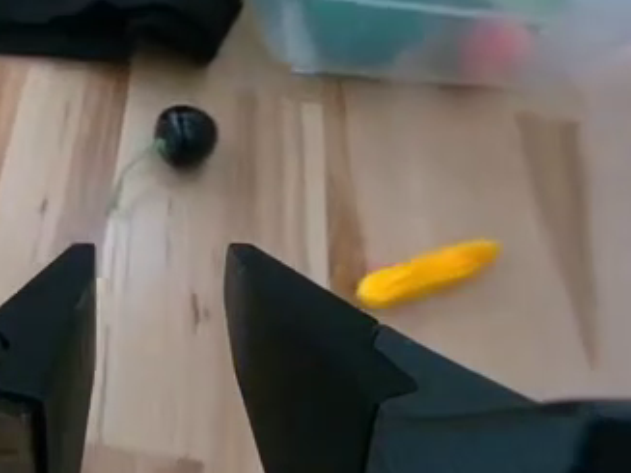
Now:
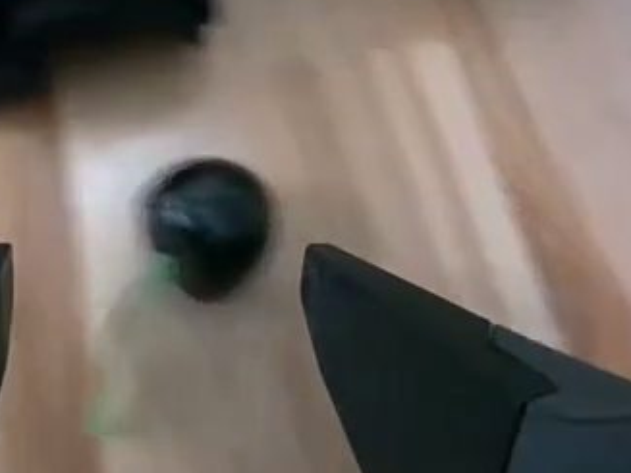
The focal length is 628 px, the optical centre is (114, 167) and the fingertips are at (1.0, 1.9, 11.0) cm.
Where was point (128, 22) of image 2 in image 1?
[179, 41]
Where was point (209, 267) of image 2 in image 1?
[181, 152]
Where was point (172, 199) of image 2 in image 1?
[173, 114]
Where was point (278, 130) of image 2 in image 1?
[229, 118]
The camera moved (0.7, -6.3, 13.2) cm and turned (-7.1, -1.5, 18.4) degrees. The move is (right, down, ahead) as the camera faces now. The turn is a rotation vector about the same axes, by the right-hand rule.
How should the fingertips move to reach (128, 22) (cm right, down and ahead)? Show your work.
Match in image 1: (179, 41)
Lens distortion: small
Without the rotation = (179, 41) rotated by (7.1, 1.5, -18.4) degrees = (140, -59)
Disparity in y = -59 - 22 = -81 px
Pixels from centre = -59 - 167 = -226 px
Depth = (focal length * move down - pixels from centre * move ahead) / disparity = (628 * (-6.3) - (-226) * 13.2) / (-81) = (-3956.4 - (-2983.2)) / (-81) = -973.2 / (-81) = 12.0 cm
Right of the camera = (x - centre x) * depth / focal length = (128 - 114) * 12.0 / 628 = 0.3 cm
Down from the camera = (y - centre y) * depth / focal length = (22 - 167) * 12.0 / 628 = -2.8 cm
From the fingertips = (right, down, depth) - fingertips = (0.3, -2.8, 12.0) - (1.0, 1.9, 11.0) = (-0.7, -4.7, 1.0) cm
If I closed now, would that point be between the fingertips? no
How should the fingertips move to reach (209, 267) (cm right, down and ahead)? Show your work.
Match in image 1: (181, 152)
Lens distortion: small
Without the rotation = (181, 152) rotated by (7.1, 1.5, -18.4) degrees = (178, 51)
Disparity in y = 51 - 267 = -216 px
Pixels from centre = 51 - 167 = -116 px
Depth = (focal length * move down - pixels from centre * move ahead) / disparity = (628 * (-6.3) - (-116) * 13.2) / (-216) = (-3956.4 - (-1531.2)) / (-216) = -2425.2 / (-216) = 11.2 cm
Right of the camera = (x - centre x) * depth / focal length = (209 - 114) * 11.2 / 628 = 1.7 cm
Down from the camera = (y - centre y) * depth / focal length = (267 - 167) * 11.2 / 628 = 1.8 cm
From the fingertips = (right, down, depth) - fingertips = (1.7, 1.8, 11.2) - (1.0, 1.9, 11.0) = (0.7, -0.1, 0.2) cm
If I closed now, would that point be between the fingertips? yes
